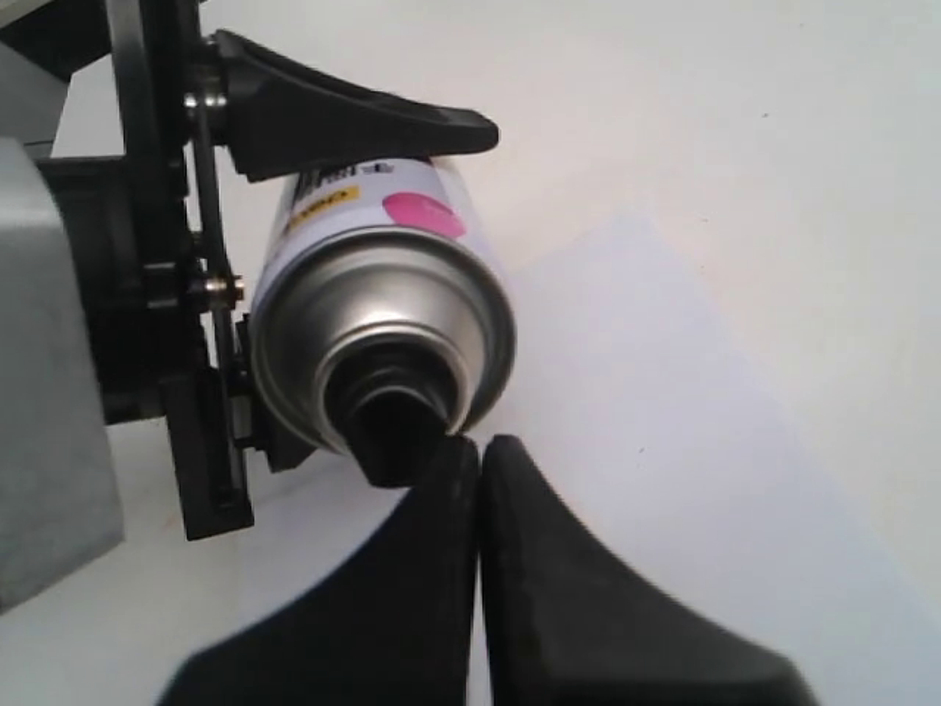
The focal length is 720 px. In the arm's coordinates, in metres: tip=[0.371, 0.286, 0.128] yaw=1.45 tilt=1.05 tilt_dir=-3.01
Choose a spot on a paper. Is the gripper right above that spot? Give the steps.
Paper: at (649, 422)
Going straight down, the gripper lands at: (638, 689)
Offset right in the image ≈ 0.015 m
Offset up in the image ≈ 0.089 m
Image right, in the arm's axes = (cos(yaw), sin(yaw)) = (cos(1.45), sin(1.45)) = (0.121, 0.993)
Image up, in the arm's axes = (-sin(yaw), cos(yaw)) = (-0.993, 0.121)
Move = offset right × image right + offset up × image up = 0.015 × (0.121, 0.993) + 0.089 × (-0.993, 0.121) = (-0.087, 0.026) m
Goal = tip + move = (0.371, 0.286) + (-0.087, 0.026) = (0.284, 0.312) m
Length of the move = √((-0.087)² + 0.026²) = 0.091 m
Lined up (within 0.02 m)? 0.091 ≥ 0.02, so no
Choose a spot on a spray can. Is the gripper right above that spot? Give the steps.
Spray can: at (384, 331)
Going straight down, the gripper lands at: (638, 689)
Offset right in the image ≈ -0.018 m
Offset up in the image ≈ 0.040 m
Image right, in the arm's axes = (cos(yaw), sin(yaw)) = (cos(1.45), sin(1.45)) = (0.121, 0.993)
Image up, in the arm's axes = (-sin(yaw), cos(yaw)) = (-0.993, 0.121)
Move = offset right × image right + offset up × image up = -0.018 × (0.121, 0.993) + 0.040 × (-0.993, 0.121) = (-0.042, -0.013) m
Goal = tip + move = (0.371, 0.286) + (-0.042, -0.013) = (0.329, 0.273) m
Length of the move = √((-0.042)² + (-0.013)²) = 0.044 m
Lined up (within 0.02 m)? 0.044 ≥ 0.02, so no
